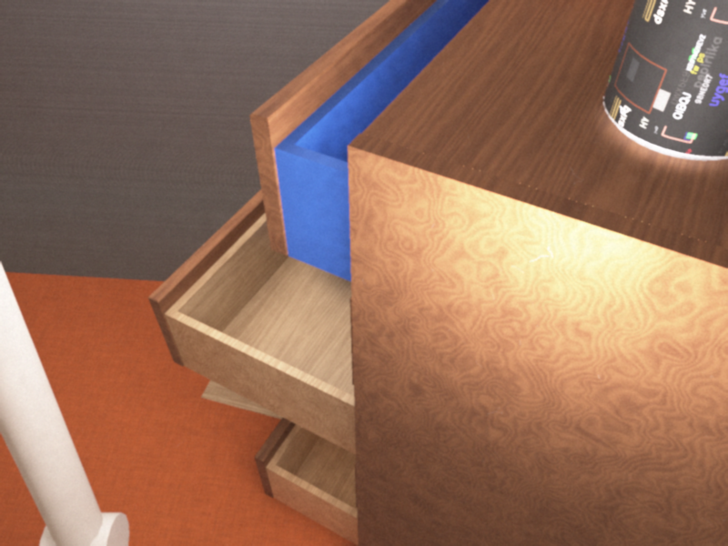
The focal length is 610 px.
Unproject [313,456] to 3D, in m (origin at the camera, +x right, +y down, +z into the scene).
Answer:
(-0.066, 0.240, 0.793)

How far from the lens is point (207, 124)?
3.455 ft

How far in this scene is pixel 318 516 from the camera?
71.9cm

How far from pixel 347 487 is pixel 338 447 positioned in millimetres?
56

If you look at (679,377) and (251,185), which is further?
(251,185)

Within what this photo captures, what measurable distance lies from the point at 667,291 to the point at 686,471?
123 millimetres

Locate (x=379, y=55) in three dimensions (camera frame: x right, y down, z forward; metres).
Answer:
(0.010, -0.144, 0.403)

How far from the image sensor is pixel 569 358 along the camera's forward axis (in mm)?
298

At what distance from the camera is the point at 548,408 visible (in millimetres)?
332

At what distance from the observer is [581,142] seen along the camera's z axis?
27.9cm

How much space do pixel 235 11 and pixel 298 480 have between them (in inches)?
26.49

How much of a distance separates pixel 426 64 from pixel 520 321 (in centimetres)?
25.3

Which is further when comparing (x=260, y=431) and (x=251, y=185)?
(x=251, y=185)

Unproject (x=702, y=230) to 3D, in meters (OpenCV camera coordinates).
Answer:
(0.133, -0.017, 0.239)

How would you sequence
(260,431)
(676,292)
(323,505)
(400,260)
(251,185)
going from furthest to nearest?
1. (251,185)
2. (260,431)
3. (323,505)
4. (400,260)
5. (676,292)

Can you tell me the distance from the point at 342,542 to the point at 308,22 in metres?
0.725

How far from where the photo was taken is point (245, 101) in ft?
3.326

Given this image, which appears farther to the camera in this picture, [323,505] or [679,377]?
[323,505]

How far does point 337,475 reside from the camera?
2.544 feet

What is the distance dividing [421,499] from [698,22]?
39.2 cm

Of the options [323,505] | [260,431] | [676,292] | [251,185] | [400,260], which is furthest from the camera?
[251,185]

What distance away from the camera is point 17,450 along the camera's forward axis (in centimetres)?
45.1

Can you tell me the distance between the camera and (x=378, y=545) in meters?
0.623
